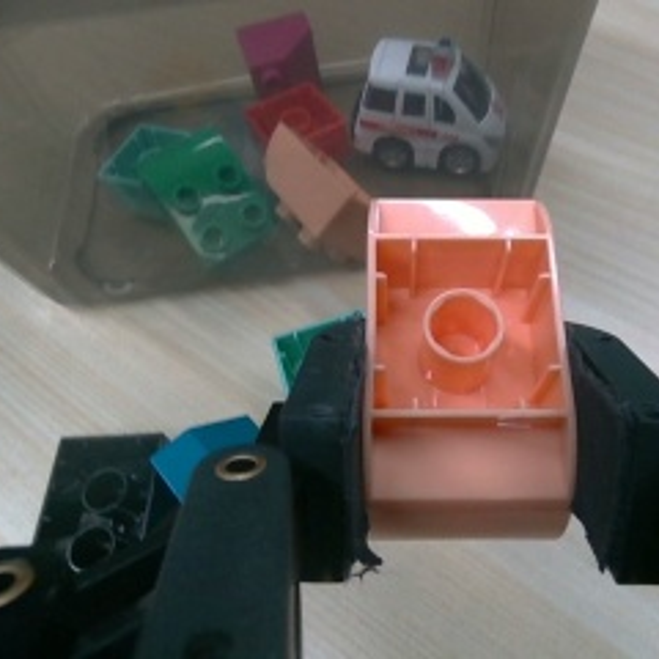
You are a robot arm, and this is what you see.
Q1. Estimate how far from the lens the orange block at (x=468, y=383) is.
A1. Looking through the camera, the orange block at (x=468, y=383) is about 3.8 in away.

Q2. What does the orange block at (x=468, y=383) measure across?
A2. A grasp on the orange block at (x=468, y=383) requires a jaw opening of about 1.2 in.

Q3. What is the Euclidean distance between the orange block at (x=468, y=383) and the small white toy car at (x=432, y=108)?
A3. A string stretched from the orange block at (x=468, y=383) to the small white toy car at (x=432, y=108) would measure 4.0 in.

